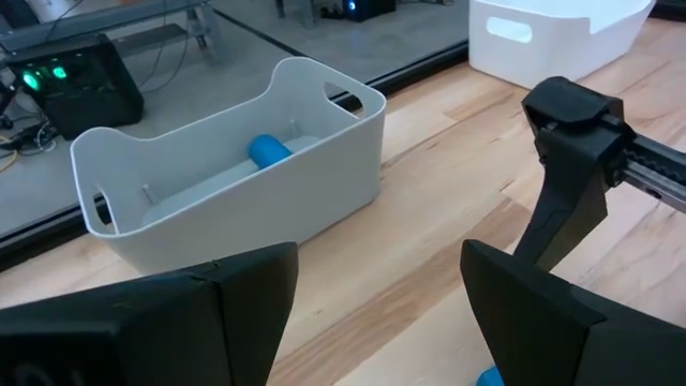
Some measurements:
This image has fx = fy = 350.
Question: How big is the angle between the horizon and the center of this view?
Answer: Around 42 degrees.

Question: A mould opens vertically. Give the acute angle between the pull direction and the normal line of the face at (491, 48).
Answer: Around 86 degrees.

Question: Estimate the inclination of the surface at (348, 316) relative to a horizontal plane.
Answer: Around 0 degrees.

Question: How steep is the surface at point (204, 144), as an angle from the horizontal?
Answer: Around 87 degrees.

